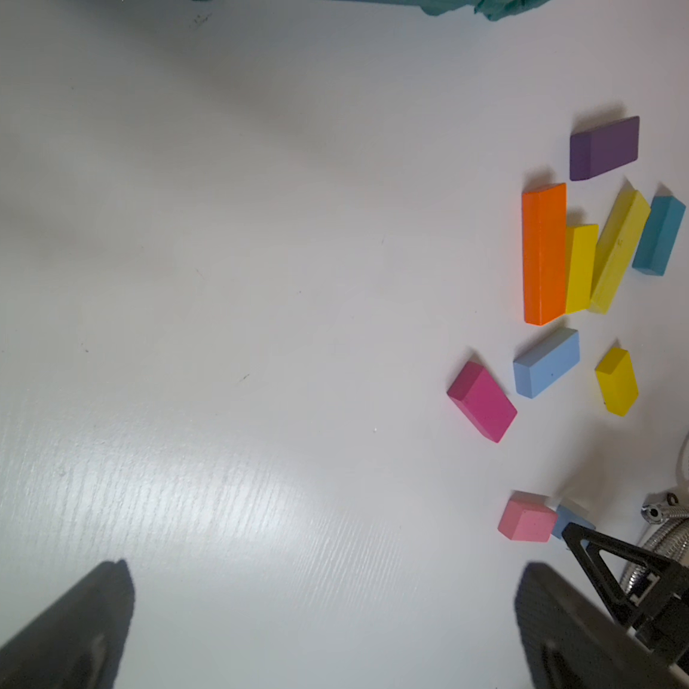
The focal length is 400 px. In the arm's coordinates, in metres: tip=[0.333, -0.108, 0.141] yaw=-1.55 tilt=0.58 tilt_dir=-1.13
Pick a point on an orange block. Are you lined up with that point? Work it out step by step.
Orange block: pixel (543, 204)
Spot straight below the gripper: (195, 409)
Gap right in the image ≈ 0.230 m
Gap up in the image ≈ 0.100 m
Image right, in the arm's axes = (cos(yaw), sin(yaw)) = (cos(-1.55), sin(-1.55)) = (0.021, -1.000)
Image up, in the arm's axes = (-sin(yaw), cos(yaw)) = (1.000, 0.021)
Move = gap right · image right + gap up · image up = 0.230 · (0.021, -1.000) + 0.100 · (1.000, 0.021) = (0.105, -0.228) m
Goal = tip + move = (0.333, -0.108) + (0.105, -0.228) = (0.438, -0.336) m
Length of the move = √(0.105² + (-0.228)²) = 0.251 m
Lined up (within 0.02 m)? 0.251 ≥ 0.02, so no
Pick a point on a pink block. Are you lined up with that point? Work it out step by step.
Pink block: pixel (475, 391)
Spot straight below the gripper: (195, 409)
Gap right in the image ≈ 0.185 m
Gap up in the image ≈ -0.017 m (as if seen from straight overhead; perspective puts the point's pixel above the landing spot)
Image right, in the arm's axes = (cos(yaw), sin(yaw)) = (cos(-1.55), sin(-1.55)) = (0.021, -1.000)
Image up, in the arm's axes = (-sin(yaw), cos(yaw)) = (1.000, 0.021)
Move = gap right · image right + gap up · image up = 0.185 · (0.021, -1.000) + (-0.017) · (1.000, 0.021) = (-0.013, -0.185) m
Goal = tip + move = (0.333, -0.108) + (-0.013, -0.185) = (0.320, -0.293) m
Length of the move = √((-0.013)² + (-0.185)²) = 0.185 m
Lined up (within 0.02 m)? 0.185 ≥ 0.02, so no
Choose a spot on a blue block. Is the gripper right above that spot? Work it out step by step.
Blue block: pixel (547, 361)
Spot straight below the gripper: (195, 409)
Gap right in the image ≈ 0.261 m
Gap up in the image ≈ -0.006 m (as if seen from straight overhead; perspective puts the point's pixel above the landing spot)
Image right, in the arm's axes = (cos(yaw), sin(yaw)) = (cos(-1.55), sin(-1.55)) = (0.021, -1.000)
Image up, in the arm's axes = (-sin(yaw), cos(yaw)) = (1.000, 0.021)
Move = gap right · image right + gap up · image up = 0.261 · (0.021, -1.000) + (-0.006) · (1.000, 0.021) = (-0.001, -0.261) m
Goal = tip + move = (0.333, -0.108) + (-0.001, -0.261) = (0.332, -0.369) m
Length of the move = √((-0.001)² + (-0.261)²) = 0.261 m
Lined up (within 0.02 m)? 0.261 ≥ 0.02, so no
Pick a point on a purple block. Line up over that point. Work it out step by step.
Purple block: pixel (603, 147)
Spot straight below the gripper: (195, 409)
Gap right in the image ≈ 0.286 m
Gap up in the image ≈ 0.139 m
Image right, in the arm's axes = (cos(yaw), sin(yaw)) = (cos(-1.55), sin(-1.55)) = (0.021, -1.000)
Image up, in the arm's axes = (-sin(yaw), cos(yaw)) = (1.000, 0.021)
Move = gap right · image right + gap up · image up = 0.286 · (0.021, -1.000) + 0.139 · (1.000, 0.021) = (0.145, -0.283) m
Goal = tip + move = (0.333, -0.108) + (0.145, -0.283) = (0.478, -0.391) m
Length of the move = √(0.145² + (-0.283)²) = 0.318 m
Lined up before the move (within 0.02 m)? 0.318 ≥ 0.02, so no
